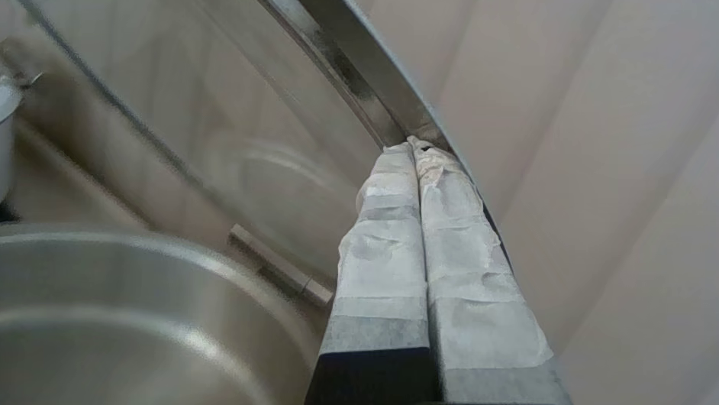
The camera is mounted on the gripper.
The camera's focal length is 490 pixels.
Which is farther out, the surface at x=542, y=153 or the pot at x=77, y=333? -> pot at x=77, y=333
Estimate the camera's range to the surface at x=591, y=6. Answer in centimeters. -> 25.9
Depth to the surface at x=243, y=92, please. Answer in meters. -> 0.423
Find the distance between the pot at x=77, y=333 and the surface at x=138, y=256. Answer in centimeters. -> 7.3
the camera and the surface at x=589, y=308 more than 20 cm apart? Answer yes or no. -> yes
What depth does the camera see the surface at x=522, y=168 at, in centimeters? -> 30.3
